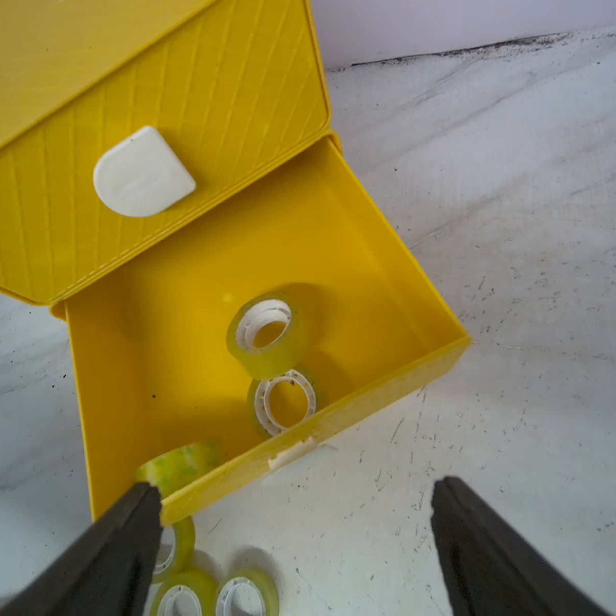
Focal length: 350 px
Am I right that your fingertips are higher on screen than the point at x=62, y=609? yes
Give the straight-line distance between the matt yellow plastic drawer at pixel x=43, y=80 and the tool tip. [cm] 18.0
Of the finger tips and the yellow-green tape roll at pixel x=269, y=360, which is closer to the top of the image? the yellow-green tape roll at pixel x=269, y=360
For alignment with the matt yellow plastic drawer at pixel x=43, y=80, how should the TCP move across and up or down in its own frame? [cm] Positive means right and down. [-10.7, -10.0]
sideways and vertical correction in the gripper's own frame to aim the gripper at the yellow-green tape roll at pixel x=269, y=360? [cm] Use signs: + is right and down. [-1.4, 2.6]
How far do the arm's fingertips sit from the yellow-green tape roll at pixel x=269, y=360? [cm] 10.0
